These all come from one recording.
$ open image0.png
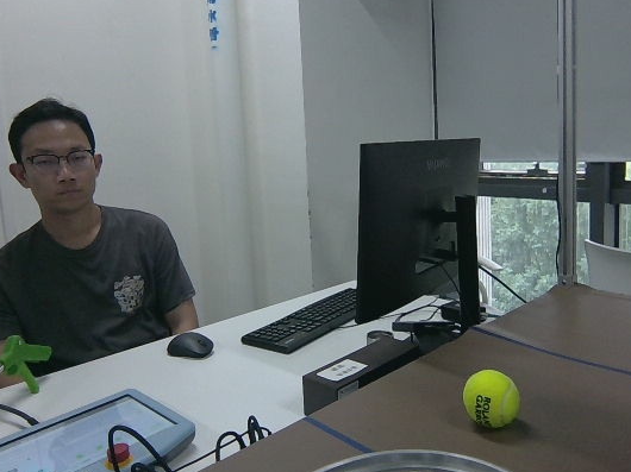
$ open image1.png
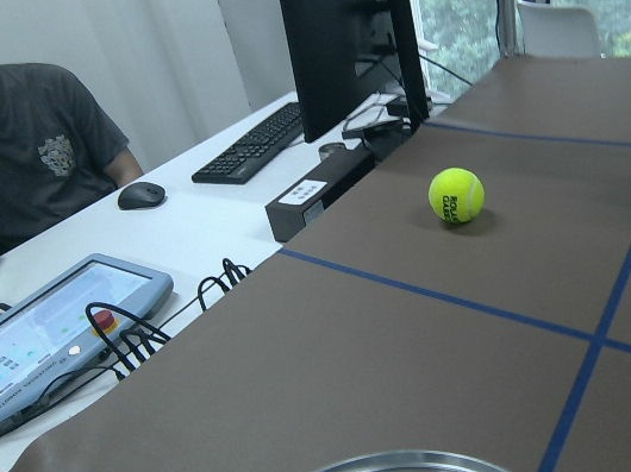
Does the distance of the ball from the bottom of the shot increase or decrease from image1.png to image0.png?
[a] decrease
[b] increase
a
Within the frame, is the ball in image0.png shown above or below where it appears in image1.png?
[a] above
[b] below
b
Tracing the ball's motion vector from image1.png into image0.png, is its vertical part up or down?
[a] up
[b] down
b
